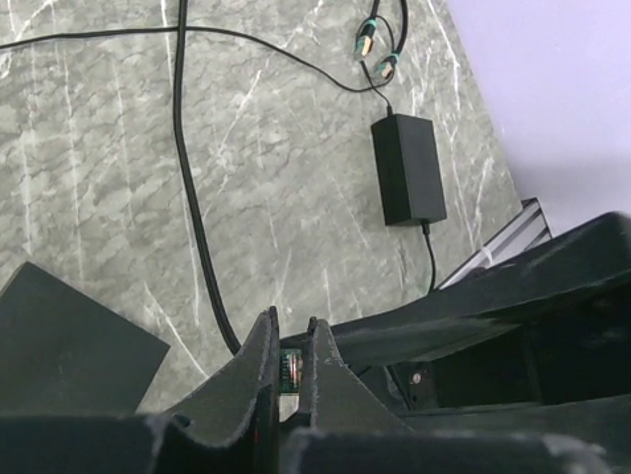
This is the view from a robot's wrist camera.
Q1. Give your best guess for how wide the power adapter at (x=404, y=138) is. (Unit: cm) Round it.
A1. Approx. 6 centimetres

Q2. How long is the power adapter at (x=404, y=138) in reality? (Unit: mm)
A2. Approx. 107 millimetres

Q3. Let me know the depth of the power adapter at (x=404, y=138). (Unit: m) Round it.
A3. Approx. 0.50 metres

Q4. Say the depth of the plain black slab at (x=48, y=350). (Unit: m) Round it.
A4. Approx. 0.29 metres

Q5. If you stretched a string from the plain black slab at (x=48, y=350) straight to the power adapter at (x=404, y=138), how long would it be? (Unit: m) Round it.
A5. Approx. 0.36 metres

